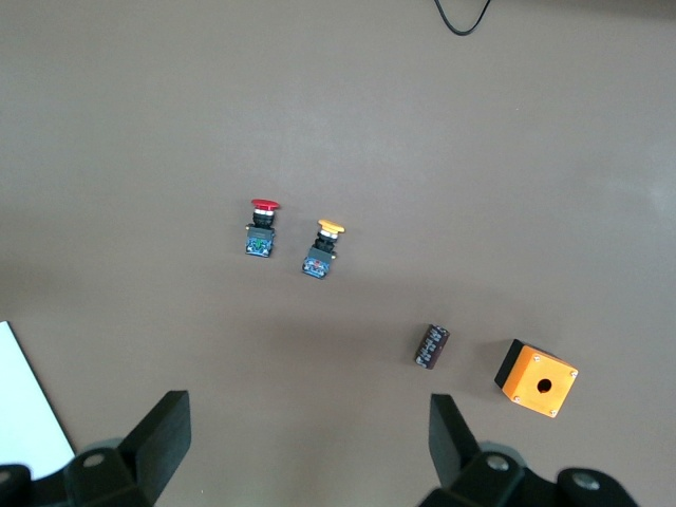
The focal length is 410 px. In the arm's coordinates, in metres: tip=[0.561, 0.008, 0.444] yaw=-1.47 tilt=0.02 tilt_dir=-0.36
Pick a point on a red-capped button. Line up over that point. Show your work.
Red-capped button: at (264, 205)
Spot straight below the gripper: (327, 267)
Gap right in the image ≈ -0.086 m
Gap up in the image ≈ 0.089 m
Image right, in the arm's axes = (cos(yaw), sin(yaw)) = (cos(-1.47), sin(-1.47)) = (0.101, -0.995)
Image up, in the arm's axes = (-sin(yaw), cos(yaw)) = (0.995, 0.101)
Move = gap right · image right + gap up · image up = -0.086 · (0.101, -0.995) + 0.089 · (0.995, 0.101) = (0.080, 0.095) m
New position = tip + move = (0.561, 0.008) + (0.080, 0.095) = (0.641, 0.103) m
Distance to move = √(0.080² + 0.095²) = 0.124 m
Lined up before moving (within 0.02 m)? 0.124 ≥ 0.02, so no
